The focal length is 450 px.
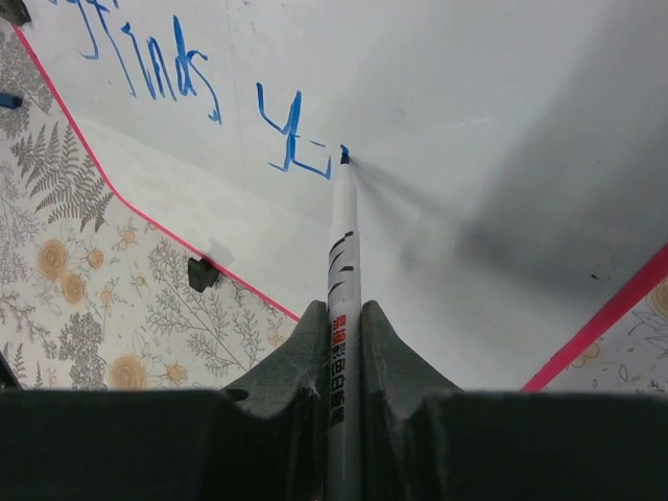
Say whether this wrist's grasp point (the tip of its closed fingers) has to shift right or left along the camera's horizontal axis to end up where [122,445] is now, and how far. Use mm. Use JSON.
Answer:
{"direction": "left", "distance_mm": 18}

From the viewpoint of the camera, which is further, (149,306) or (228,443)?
(149,306)

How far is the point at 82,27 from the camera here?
8.90 inches

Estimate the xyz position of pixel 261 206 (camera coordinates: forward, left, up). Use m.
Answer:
(0.243, 0.039, 0.024)

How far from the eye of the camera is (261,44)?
0.521ft

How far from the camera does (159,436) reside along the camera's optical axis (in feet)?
0.102

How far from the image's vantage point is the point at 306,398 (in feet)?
0.246

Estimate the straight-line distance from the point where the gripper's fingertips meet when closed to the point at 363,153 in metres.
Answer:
0.057

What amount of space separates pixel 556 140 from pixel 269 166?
0.129 meters

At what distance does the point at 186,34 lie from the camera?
7.10 inches

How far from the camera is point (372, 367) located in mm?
89

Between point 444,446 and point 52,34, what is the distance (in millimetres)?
302

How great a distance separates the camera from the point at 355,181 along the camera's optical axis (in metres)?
0.176

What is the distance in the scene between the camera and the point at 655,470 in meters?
0.029

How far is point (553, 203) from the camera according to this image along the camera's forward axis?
0.421ft

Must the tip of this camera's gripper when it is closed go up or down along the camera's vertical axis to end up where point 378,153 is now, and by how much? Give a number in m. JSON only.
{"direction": "up", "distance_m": 0.054}

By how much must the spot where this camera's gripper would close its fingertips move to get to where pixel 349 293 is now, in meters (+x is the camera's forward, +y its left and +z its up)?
(-0.021, -0.001, 0.008)

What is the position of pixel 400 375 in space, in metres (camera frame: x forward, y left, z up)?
(0.084, -0.012, -0.023)

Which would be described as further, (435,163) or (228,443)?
(435,163)

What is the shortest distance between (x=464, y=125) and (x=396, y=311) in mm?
120

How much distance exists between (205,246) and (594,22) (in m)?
0.294

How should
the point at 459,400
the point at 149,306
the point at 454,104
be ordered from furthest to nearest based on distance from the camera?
the point at 149,306
the point at 454,104
the point at 459,400

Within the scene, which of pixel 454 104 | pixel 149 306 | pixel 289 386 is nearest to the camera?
pixel 289 386

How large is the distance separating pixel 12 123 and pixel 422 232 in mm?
506

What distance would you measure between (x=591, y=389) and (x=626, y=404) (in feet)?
0.967

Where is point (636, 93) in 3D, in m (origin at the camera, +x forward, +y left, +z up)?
(0.096, -0.066, 0.034)

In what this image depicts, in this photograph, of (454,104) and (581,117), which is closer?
(581,117)
